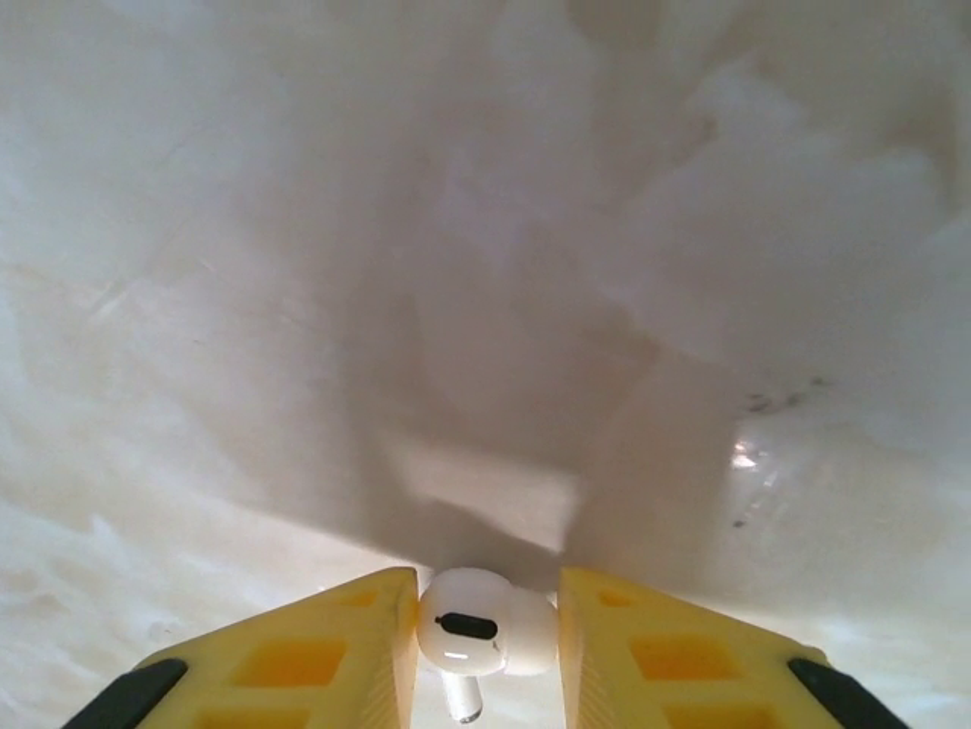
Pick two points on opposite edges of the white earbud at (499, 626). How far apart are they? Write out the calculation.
True span ≈ 2.0 cm
Edge pixels: (429, 660), (550, 603)
Span in pixels = √((550 - 429)² + (660 - 603)²) = 134 px
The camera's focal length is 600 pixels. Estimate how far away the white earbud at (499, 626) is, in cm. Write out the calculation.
Distance from the camera = focal length · true span / span in pixels = 600 · 2.0 / 134 = 9.0 cm
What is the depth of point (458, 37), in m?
0.063
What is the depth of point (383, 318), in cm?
8.0
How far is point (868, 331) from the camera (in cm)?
7.0
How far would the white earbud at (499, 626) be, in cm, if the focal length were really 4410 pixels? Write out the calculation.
Distance from the camera = focal length · true span / span in pixels = 4410 · 2.0 / 134 = 65.8 cm
